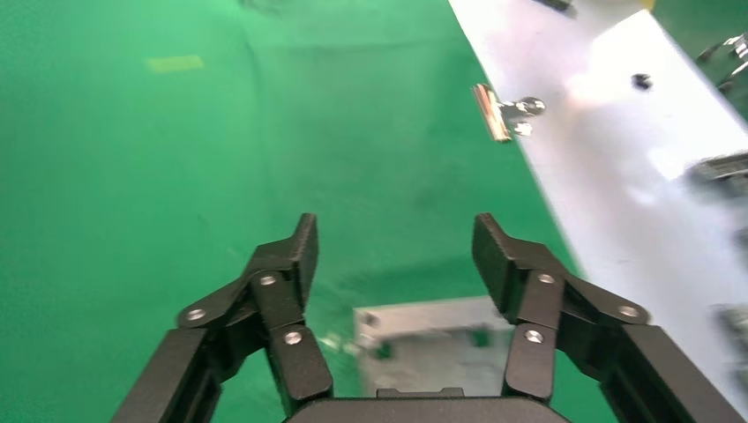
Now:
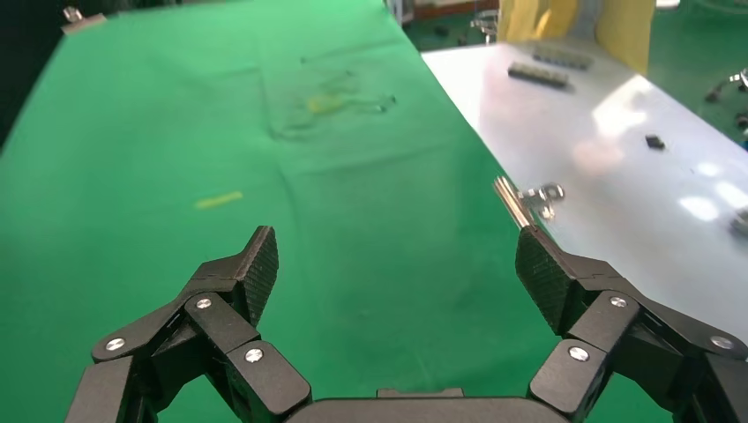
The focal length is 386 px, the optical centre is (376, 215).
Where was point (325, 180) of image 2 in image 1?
[296, 59]
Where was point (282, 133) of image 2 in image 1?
[254, 0]
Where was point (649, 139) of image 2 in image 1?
[638, 77]
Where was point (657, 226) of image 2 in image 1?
[624, 164]
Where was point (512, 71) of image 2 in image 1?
out of view
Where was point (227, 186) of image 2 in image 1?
[184, 48]
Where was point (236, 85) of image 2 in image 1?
out of view
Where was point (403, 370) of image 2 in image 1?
[350, 255]
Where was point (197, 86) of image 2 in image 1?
out of view
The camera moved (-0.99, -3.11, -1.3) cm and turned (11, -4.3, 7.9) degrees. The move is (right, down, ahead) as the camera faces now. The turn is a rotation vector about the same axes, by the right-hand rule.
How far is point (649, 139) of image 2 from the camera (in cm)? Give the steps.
Match in image 1: (638, 77)
Lens distortion: small
Corrected for the turn = (638, 77) rotated by (-11, 4.3, -7.9) degrees = (649, 115)
Shift in y = 115 - 139 = -24 px
Pixels from centre = 115 - 215 = -100 px
Depth = (focal length * move down - pixels from centre * move ahead) / shift = (386 * (-3.11) - (-100) * (-1.3)) / (-24) = (-1200.46 - 130) / (-24) = -1330.46 / (-24) = 55.4 cm
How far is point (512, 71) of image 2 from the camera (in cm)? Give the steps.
Match in image 1: out of view, so can't triangulate
Estimated depth ≈ 69.1 cm
